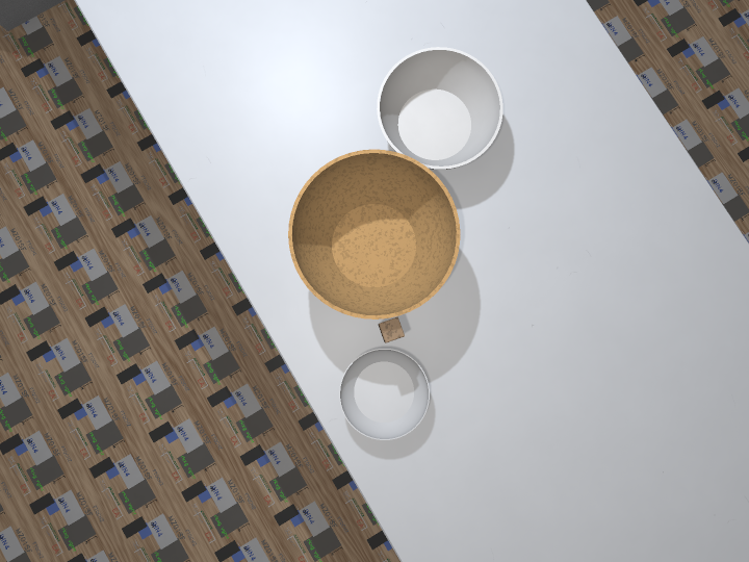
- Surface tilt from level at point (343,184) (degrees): 64
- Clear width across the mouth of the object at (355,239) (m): 0.17
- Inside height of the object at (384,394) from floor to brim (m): 0.02
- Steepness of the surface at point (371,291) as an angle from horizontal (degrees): 53
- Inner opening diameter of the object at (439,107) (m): 0.13
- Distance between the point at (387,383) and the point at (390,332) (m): 0.09
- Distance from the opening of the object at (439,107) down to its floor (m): 0.05
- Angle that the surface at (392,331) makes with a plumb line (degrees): 90
